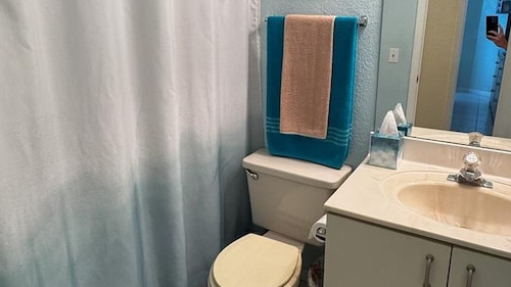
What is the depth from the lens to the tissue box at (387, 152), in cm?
142.5
